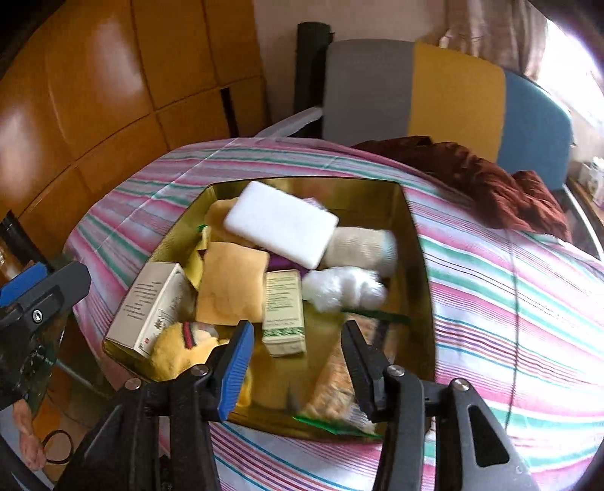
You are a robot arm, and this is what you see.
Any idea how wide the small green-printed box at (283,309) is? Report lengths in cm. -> 3.2 centimetres
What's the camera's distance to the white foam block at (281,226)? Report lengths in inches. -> 8.2 inches
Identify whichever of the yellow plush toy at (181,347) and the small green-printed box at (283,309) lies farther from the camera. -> The small green-printed box
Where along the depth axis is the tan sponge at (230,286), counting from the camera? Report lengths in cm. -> 18.0 centimetres
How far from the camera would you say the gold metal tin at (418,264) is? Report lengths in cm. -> 18.3 centimetres
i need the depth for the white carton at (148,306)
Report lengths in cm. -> 17.0 centimetres
